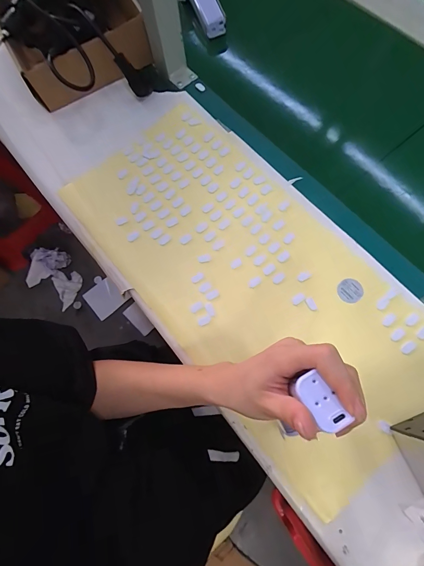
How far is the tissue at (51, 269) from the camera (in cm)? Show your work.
Opposite edges: (30, 255), (80, 290)
Real size ≈ 23.5 cm
Size in the image = √((80 - 30)² + (290 - 255)²) = 61 px
Focal length ≈ 310 px
Distance from the camera = focal length × real size / size in the image = 310 × 23.5 / 61 = 119.4 cm
